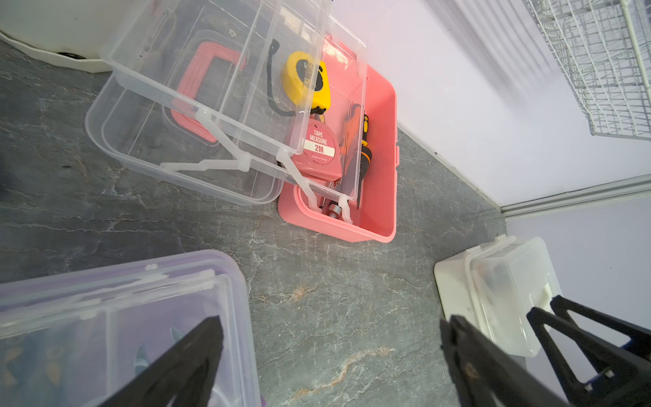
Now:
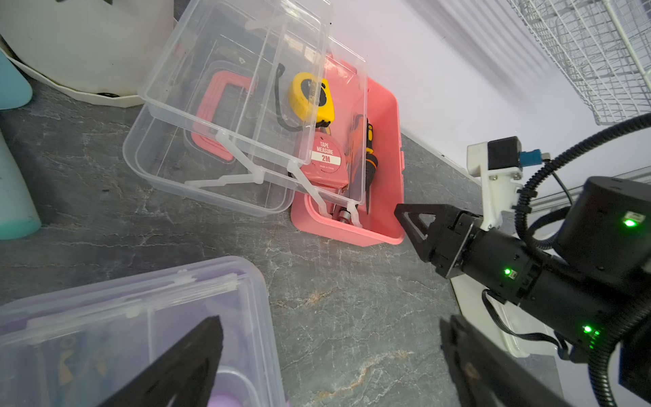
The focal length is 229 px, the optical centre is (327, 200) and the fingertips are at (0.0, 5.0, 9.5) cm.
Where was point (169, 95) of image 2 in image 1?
[145, 63]
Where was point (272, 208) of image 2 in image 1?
[258, 198]
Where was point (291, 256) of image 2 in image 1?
[276, 249]
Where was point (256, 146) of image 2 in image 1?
[243, 129]
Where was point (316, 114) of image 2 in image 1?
[311, 99]
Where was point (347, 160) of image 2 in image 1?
[341, 151]
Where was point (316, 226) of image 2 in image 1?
[305, 219]
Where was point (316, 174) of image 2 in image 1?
[307, 165]
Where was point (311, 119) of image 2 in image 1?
[306, 104]
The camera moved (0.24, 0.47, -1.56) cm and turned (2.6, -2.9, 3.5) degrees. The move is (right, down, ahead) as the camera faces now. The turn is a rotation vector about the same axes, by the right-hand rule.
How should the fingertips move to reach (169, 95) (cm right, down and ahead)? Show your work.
Same point in image 1: (145, 63)
Lens distortion: small
With the camera's turn undone = (145, 63) rotated by (-2.6, 2.9, -3.5) degrees = (160, 92)
Disparity in x = 160 - 169 = -9 px, too small to triangulate
Depth by eye ≈ 16.9 cm
Right of the camera ≈ -11.8 cm
Down from the camera ≈ -7.3 cm
From the fingertips = (right, down, depth) - fingertips = (-11.8, -7.3, 16.9) - (0.0, 5.0, 9.5) = (-11.8, -12.3, 7.4) cm
Between the fingers? no
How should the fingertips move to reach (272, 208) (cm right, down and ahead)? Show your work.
Same point in image 1: (258, 198)
Lens distortion: small
With the camera's turn undone = (258, 198) rotated by (-2.6, 2.9, -3.5) degrees = (271, 212)
Disparity in y = 212 - 208 = 4 px, too small to triangulate
Depth by eye ≈ 30.7 cm
Right of the camera = (x - centre x) · depth / focal length = (272 - 327) · 30.7 / 229 = -7.4 cm
Down from the camera = (y - centre y) · depth / focal length = (208 - 200) · 30.7 / 229 = 1.1 cm
From the fingertips = (right, down, depth) - fingertips = (-7.4, 1.1, 30.7) - (0.0, 5.0, 9.5) = (-7.4, -3.9, 21.2) cm
Between the fingers? no
